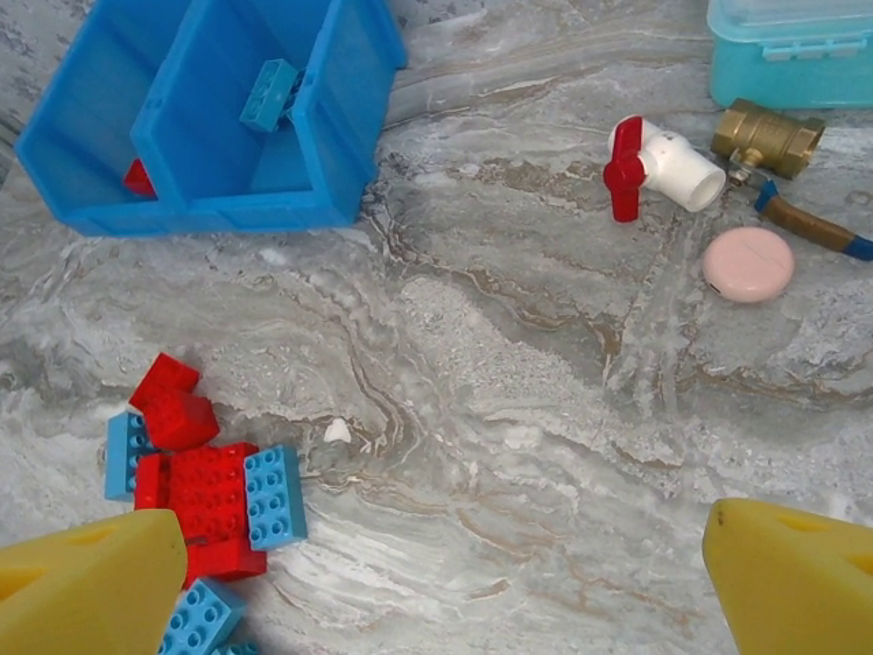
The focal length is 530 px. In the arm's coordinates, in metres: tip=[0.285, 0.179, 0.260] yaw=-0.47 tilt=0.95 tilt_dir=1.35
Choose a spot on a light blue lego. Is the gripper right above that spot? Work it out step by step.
Light blue lego: at (274, 494)
Where the gripper would land: (587, 571)
Error right in the image ≈ -0.195 m
Error up in the image ≈ 0.052 m
Image right, in the arm's axes = (cos(yaw), sin(yaw)) = (cos(-0.47), sin(-0.47)) = (0.892, -0.453)
Image up, in the arm's axes = (-sin(yaw), cos(yaw)) = (0.453, 0.892)
Move = error right × image right + error up × image up = -0.195 × (0.892, -0.453) + 0.052 × (0.453, 0.892) = (-0.150, 0.135) m
Target = tip + move = (0.285, 0.179) + (-0.150, 0.135) = (0.135, 0.314) m
Distance to move = √((-0.150)² + 0.135²) = 0.202 m
Lined up (within 0.02 m)? 0.202 ≥ 0.02, so no
